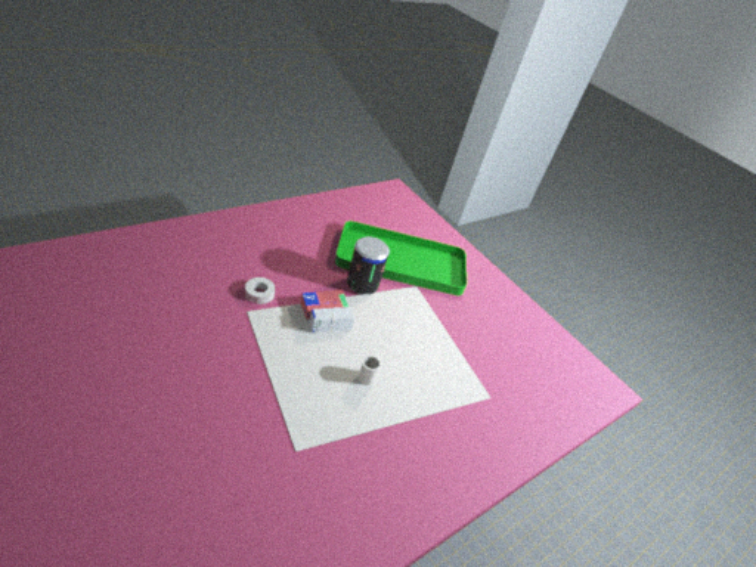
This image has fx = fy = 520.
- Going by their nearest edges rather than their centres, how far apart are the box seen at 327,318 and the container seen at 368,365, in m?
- 0.10 meters
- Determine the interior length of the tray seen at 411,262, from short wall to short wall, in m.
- 0.31 meters
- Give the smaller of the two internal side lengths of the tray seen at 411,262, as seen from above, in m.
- 0.15 meters
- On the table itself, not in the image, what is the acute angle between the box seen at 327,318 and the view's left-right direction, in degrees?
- 17°
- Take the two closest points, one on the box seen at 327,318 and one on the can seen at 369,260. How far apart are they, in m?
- 0.08 meters
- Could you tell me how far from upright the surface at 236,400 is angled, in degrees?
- 90°
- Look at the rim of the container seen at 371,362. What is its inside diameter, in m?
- 0.03 meters
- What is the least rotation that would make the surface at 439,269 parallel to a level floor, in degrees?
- 0°
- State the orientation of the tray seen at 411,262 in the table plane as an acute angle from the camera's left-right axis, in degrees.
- 6°
